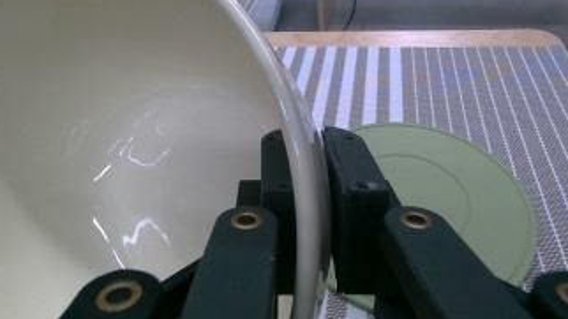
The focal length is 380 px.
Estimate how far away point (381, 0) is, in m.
1.936
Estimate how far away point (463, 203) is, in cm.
25.4
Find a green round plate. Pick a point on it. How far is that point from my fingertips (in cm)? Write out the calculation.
Where the fingertips would meet: pixel (308, 159), depth ≈ 11.2 cm
Green round plate: pixel (448, 178), depth ≈ 27.0 cm
Forward = object depth - fingertip depth = 27.0 - 11.2 = 15.8 cm
Right of the fingertips ≈ 11.2 cm
Down from the fingertips ≈ 2.3 cm
Distance = sqrt(forward^2 + right^2 + down^2) = sqrt(15.8^2 + 11.2^2 + 2.3^2) = 19.5 cm
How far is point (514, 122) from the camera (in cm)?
30.8
